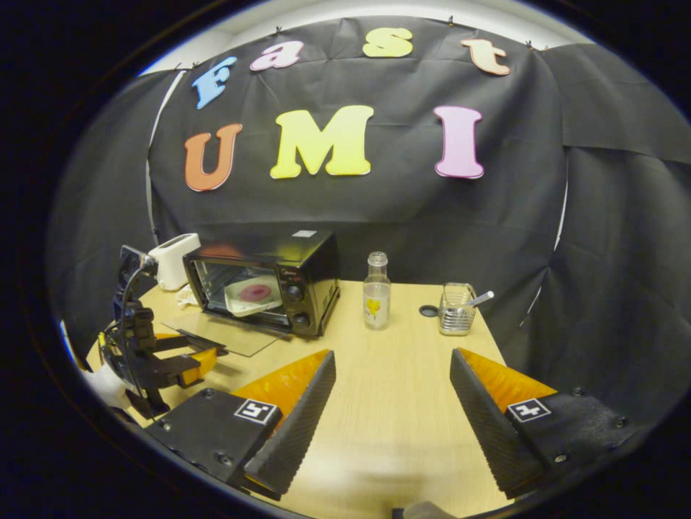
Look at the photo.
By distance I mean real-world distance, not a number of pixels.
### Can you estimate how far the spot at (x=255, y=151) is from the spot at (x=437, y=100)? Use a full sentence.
A string stretched from the spot at (x=437, y=100) to the spot at (x=255, y=151) would measure 64.7 cm.

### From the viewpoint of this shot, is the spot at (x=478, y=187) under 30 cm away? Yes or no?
no

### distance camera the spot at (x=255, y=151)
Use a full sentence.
Along the camera's viewing axis, the spot at (x=255, y=151) is 68.8 cm out.

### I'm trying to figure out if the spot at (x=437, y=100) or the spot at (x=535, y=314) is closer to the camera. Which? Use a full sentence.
Of the spot at (x=437, y=100) and the spot at (x=535, y=314), the one in front from the camera's view is the spot at (x=437, y=100).

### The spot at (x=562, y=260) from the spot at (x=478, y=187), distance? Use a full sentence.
The straight-line distance between the spot at (x=562, y=260) and the spot at (x=478, y=187) is 44.2 cm.

